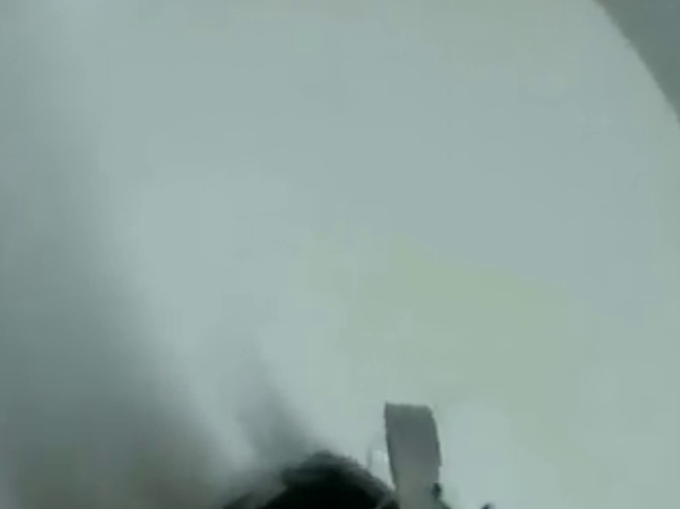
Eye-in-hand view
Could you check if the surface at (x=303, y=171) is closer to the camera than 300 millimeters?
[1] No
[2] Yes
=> 2
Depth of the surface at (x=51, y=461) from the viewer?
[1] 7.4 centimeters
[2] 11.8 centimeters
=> 2
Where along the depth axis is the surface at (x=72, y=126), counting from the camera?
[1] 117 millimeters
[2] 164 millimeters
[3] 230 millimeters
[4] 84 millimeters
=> 2
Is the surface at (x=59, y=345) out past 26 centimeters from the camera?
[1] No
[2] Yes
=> 1
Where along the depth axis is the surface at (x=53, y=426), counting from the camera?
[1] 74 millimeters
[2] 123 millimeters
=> 2
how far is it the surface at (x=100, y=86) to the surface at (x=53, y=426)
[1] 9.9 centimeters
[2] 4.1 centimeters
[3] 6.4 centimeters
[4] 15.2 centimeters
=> 4
